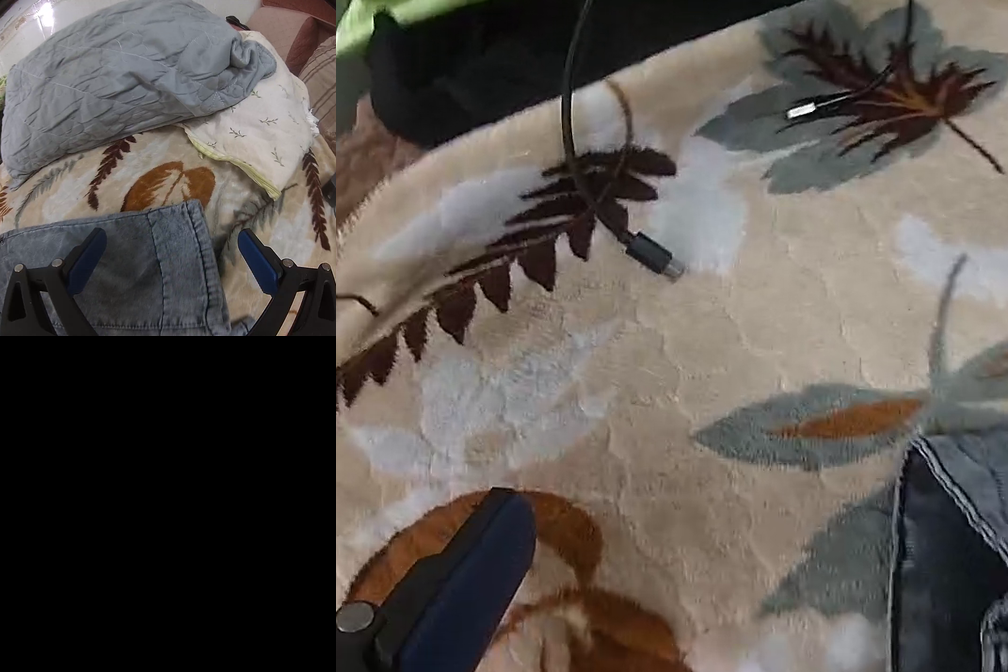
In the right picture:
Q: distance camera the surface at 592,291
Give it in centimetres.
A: ~23.2 cm
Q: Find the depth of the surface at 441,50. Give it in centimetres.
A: ~25.5 cm
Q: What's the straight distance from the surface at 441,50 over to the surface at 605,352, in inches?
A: ~7.2 in
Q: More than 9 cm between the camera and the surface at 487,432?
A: yes
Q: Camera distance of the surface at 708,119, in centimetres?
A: ~25.5 cm
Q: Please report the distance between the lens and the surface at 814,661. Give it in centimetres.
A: ~15.8 cm
